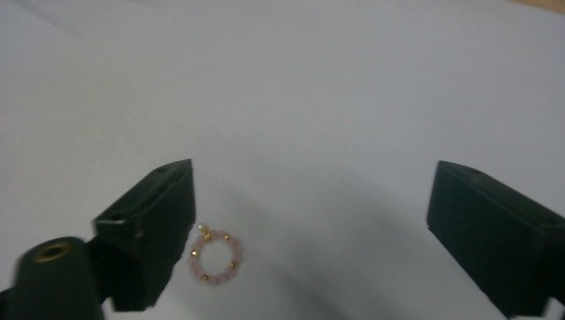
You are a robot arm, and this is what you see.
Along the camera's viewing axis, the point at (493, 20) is twenty-seven centimetres out.
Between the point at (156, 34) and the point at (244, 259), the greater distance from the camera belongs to the point at (156, 34).
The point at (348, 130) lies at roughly twenty centimetres from the camera.
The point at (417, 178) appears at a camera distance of eighteen centimetres.
